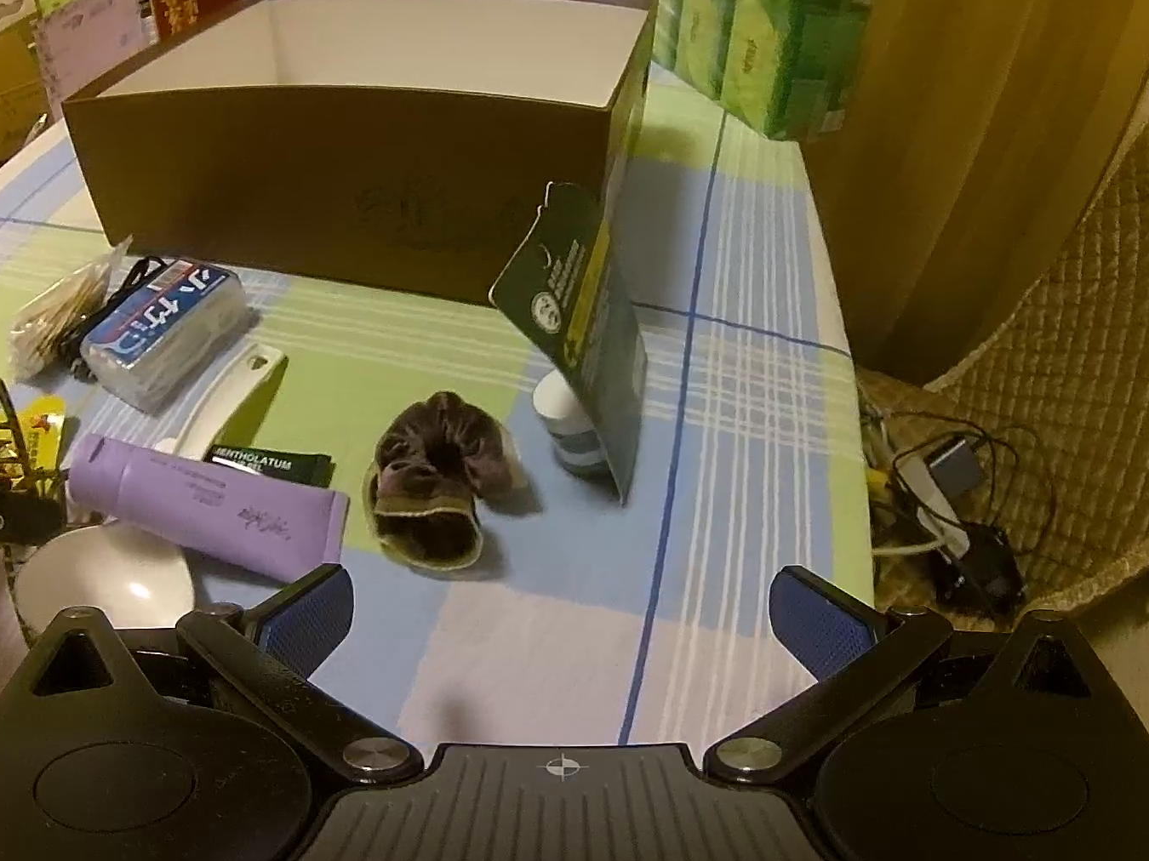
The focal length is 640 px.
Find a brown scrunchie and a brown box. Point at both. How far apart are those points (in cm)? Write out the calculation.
Brown scrunchie: pixel (443, 453), depth ≈ 23.0 cm
Brown box: pixel (376, 133), depth ≈ 25.8 cm
Offset in the image plane ≈ 14.6 cm
Depth offset = 25.8 - 23.0 = 2.8 cm
Total distance = √(offset in the image plane² + depth offset²) = √(14.6² + 2.8²) = 14.9 cm
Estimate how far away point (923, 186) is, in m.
0.67
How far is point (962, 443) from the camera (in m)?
0.59
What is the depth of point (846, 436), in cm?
28.8
